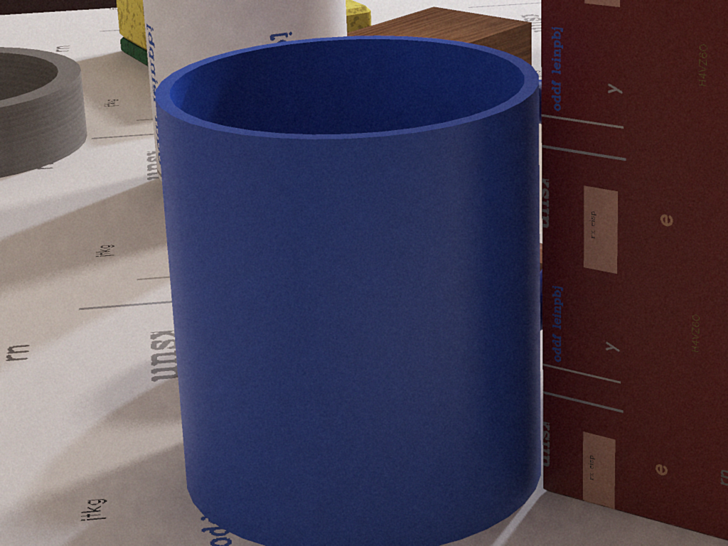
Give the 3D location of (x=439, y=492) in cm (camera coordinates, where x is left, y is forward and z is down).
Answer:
(-1.5, 37.8, 4.5)

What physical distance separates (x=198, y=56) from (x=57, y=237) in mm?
70

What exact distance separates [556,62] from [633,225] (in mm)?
36

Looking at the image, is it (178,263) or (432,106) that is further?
(432,106)

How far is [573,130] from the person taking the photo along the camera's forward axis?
36.9cm

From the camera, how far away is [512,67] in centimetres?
39.4

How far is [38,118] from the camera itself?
0.629 meters

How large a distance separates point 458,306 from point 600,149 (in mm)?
42

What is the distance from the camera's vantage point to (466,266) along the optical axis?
0.365m

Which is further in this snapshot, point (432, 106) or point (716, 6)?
point (432, 106)

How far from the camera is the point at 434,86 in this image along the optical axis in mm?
417

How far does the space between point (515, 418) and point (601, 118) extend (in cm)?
6.6

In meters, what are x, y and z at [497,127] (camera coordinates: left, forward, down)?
(-0.026, 0.361, -0.028)

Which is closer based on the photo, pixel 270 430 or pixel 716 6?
pixel 716 6

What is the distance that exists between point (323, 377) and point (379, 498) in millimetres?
29

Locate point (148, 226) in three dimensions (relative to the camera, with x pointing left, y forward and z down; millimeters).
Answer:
(66, 573, -14)

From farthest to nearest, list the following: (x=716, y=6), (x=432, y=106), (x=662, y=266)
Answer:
(x=432, y=106) → (x=662, y=266) → (x=716, y=6)

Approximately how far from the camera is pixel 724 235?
357mm

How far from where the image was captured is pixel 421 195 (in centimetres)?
35.5

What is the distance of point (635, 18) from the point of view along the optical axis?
0.353 m

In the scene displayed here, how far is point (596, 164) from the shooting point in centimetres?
36.8

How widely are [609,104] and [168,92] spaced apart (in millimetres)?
90

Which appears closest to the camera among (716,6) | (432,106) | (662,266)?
(716,6)
